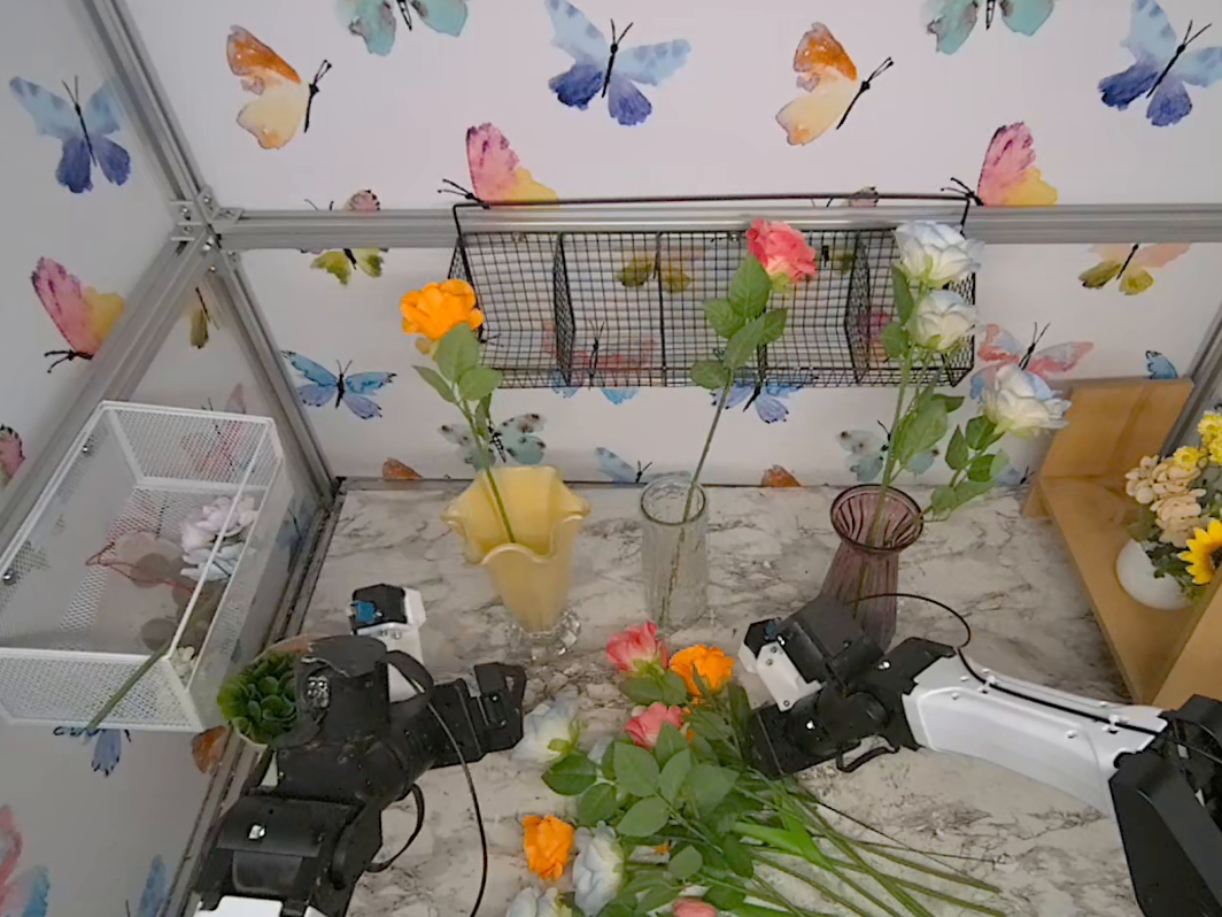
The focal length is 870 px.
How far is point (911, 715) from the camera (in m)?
0.646
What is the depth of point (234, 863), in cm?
48.6
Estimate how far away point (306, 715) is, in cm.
53.0
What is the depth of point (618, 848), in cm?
86.1
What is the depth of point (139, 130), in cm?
85.5
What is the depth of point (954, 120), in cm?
90.0
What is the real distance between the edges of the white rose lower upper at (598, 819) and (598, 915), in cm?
8.8
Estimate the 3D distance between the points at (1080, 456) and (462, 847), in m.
0.884
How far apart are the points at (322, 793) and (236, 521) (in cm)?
31.3
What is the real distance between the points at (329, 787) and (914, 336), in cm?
66.2
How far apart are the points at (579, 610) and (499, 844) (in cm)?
31.1
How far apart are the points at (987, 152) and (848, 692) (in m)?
0.616
